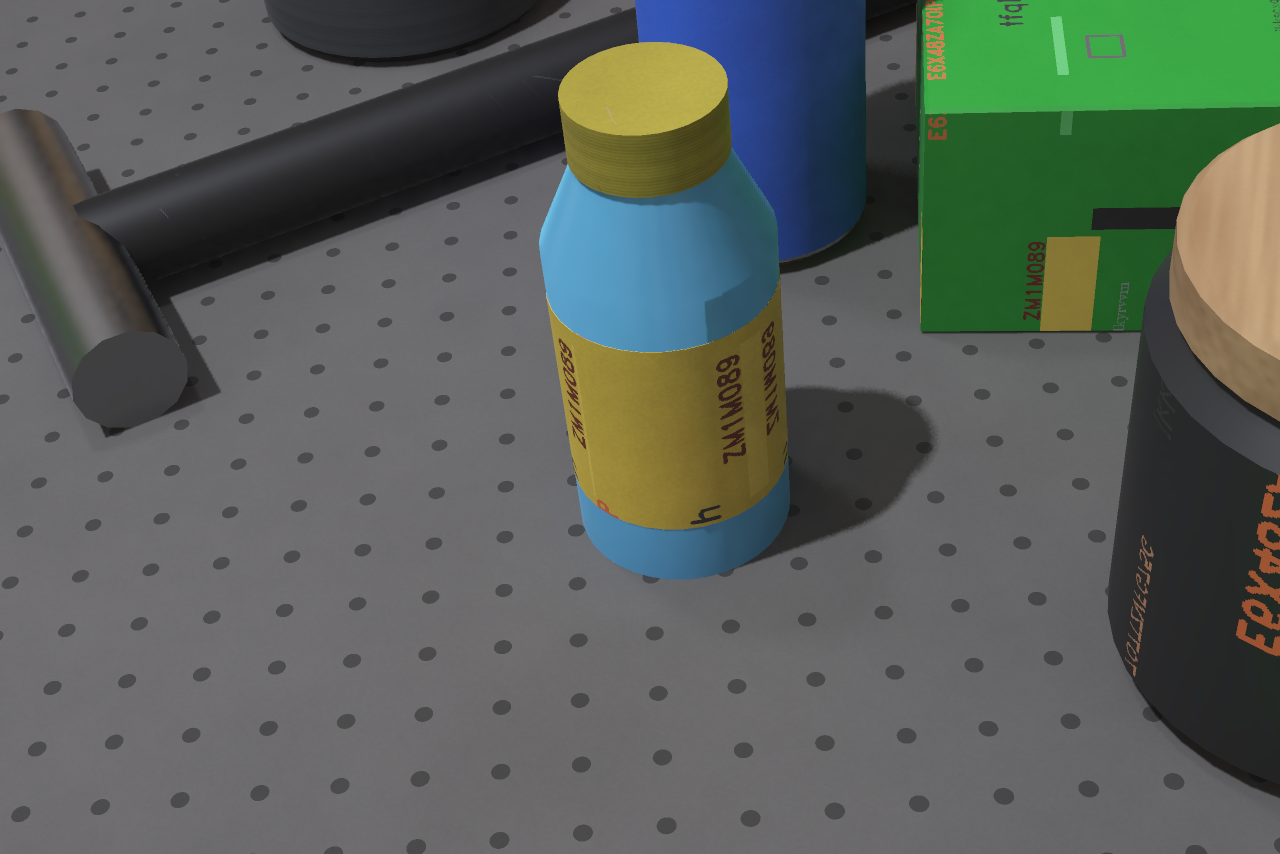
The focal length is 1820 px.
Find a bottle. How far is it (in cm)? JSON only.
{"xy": [666, 317], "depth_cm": 32.6}
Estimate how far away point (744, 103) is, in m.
0.41
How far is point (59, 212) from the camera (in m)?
0.45
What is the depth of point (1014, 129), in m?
0.38
